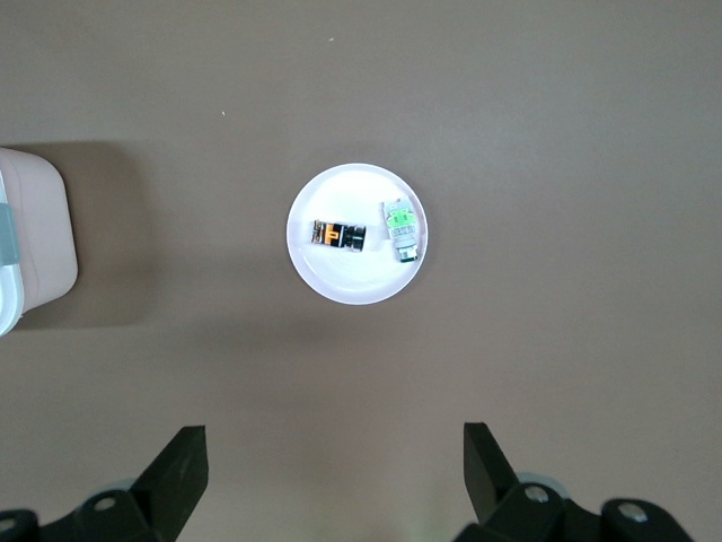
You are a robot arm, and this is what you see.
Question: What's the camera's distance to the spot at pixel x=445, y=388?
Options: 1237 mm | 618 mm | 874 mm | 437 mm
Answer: 618 mm

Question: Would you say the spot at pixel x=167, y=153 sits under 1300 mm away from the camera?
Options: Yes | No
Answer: Yes

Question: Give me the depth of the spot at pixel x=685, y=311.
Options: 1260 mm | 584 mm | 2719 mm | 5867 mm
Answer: 584 mm

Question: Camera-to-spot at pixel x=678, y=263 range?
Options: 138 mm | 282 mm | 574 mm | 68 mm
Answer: 574 mm

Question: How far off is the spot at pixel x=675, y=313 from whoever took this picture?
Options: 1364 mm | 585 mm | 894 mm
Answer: 585 mm

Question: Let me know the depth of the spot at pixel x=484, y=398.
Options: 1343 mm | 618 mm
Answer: 618 mm

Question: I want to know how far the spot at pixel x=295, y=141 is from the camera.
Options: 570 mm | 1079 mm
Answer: 570 mm

